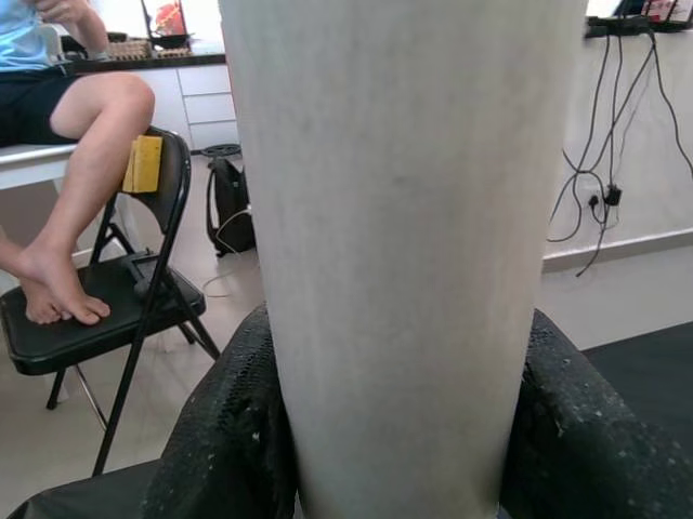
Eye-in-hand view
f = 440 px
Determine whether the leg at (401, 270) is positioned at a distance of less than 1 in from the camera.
No.

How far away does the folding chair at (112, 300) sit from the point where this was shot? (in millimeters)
Around 862 mm.

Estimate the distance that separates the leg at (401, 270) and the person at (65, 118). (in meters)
Around 1.07 m.

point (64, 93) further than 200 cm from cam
No.

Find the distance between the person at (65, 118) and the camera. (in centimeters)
Around 90 cm.

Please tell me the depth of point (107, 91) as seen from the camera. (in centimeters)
Around 89 cm.

